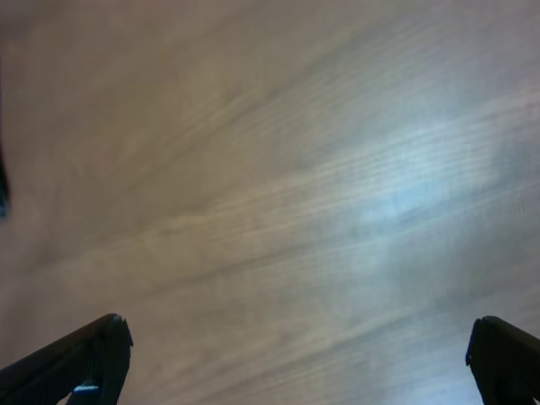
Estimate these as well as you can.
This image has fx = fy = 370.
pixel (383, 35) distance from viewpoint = 363 mm
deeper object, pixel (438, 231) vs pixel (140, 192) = pixel (140, 192)
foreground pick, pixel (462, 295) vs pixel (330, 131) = pixel (462, 295)
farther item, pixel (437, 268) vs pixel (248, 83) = pixel (248, 83)
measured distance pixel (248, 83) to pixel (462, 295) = 319 mm
